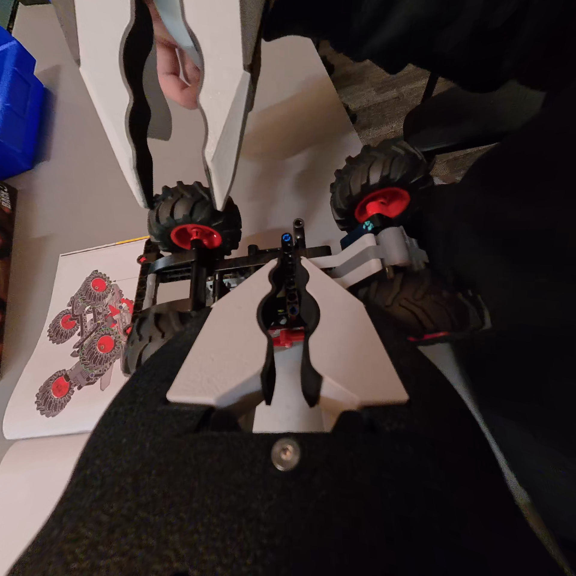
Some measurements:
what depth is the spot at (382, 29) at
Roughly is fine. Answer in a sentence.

The spot at (382, 29) appears at a camera distance of 0.18 meters.

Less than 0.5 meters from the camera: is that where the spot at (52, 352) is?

yes

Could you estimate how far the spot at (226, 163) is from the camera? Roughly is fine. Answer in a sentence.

From where the picture was taken, the spot at (226, 163) is about 0.12 meters away.

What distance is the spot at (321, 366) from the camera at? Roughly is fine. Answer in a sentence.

The spot at (321, 366) is at a depth of 0.07 meters.

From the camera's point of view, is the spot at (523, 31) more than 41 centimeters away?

no

